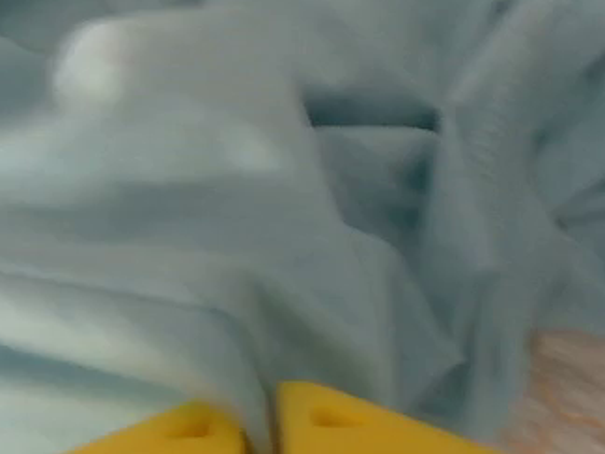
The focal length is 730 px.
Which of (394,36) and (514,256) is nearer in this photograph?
(514,256)

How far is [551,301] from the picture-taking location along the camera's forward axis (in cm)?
20.1

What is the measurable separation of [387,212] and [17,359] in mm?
132

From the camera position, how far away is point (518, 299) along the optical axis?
0.653 feet

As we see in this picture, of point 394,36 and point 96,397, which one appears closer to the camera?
point 96,397

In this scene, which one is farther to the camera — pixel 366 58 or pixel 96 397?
pixel 366 58

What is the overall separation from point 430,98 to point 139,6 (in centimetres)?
12.0

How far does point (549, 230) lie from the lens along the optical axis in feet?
0.653

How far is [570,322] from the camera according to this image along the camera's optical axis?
0.203 metres

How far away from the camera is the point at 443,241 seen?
7.96 inches

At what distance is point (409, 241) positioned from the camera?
213 millimetres

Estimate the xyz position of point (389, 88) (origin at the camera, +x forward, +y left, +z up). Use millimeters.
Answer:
(218, -26, 42)

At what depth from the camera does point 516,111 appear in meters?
0.198

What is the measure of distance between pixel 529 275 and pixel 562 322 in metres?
0.017

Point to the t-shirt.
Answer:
(271, 71)

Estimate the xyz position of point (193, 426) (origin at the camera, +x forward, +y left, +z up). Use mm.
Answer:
(82, 12, -22)

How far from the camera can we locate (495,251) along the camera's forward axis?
0.196 metres

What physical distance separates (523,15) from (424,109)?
38mm
